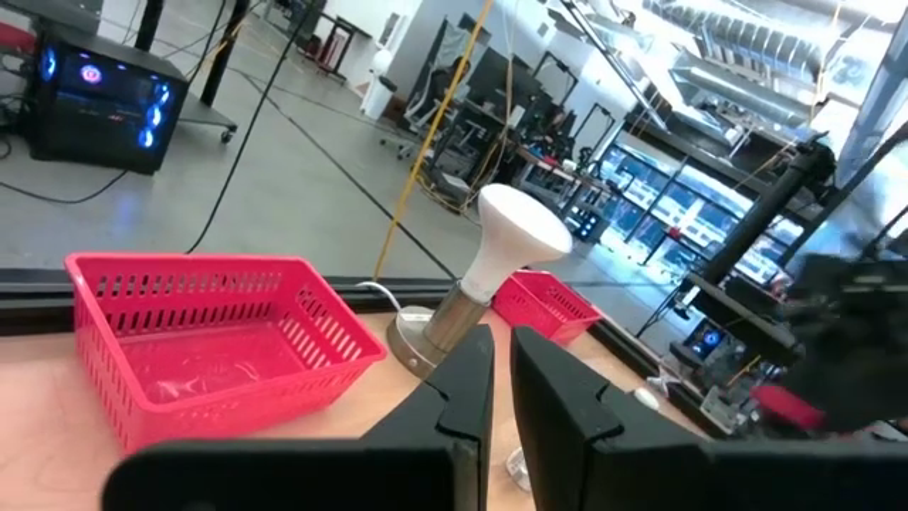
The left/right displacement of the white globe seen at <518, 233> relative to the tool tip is 3.7 cm to the right.
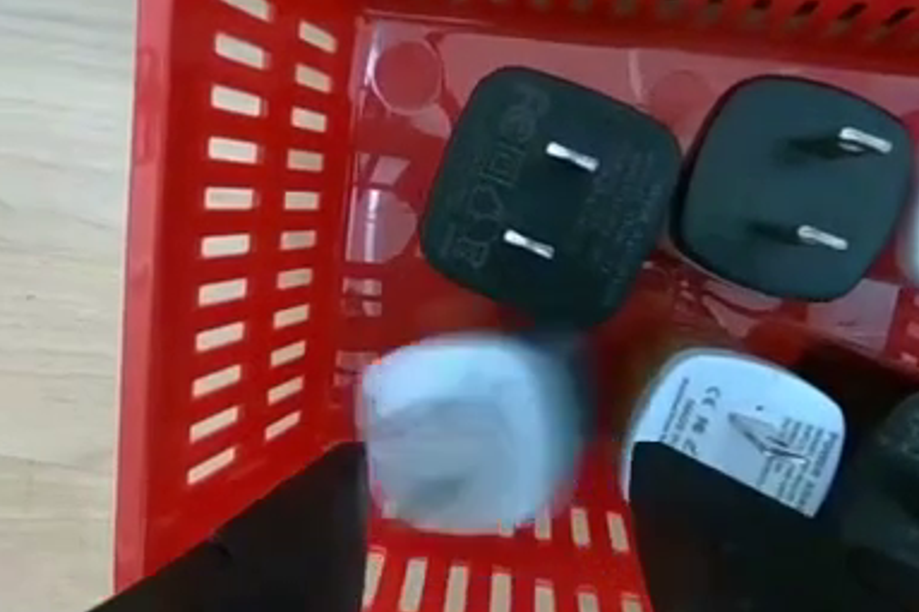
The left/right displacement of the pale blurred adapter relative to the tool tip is 0.4 cm to the left.
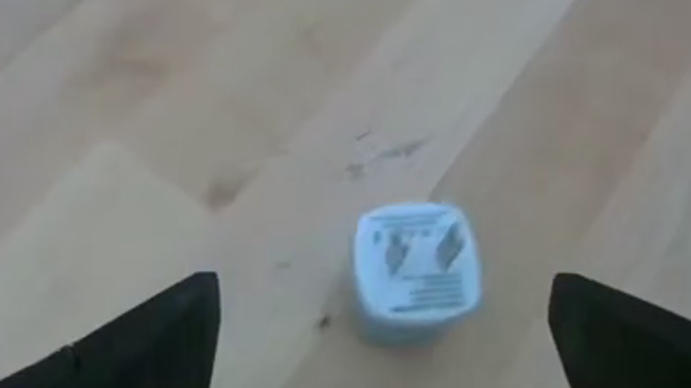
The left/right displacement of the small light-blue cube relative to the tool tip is 1.0 cm to the right.
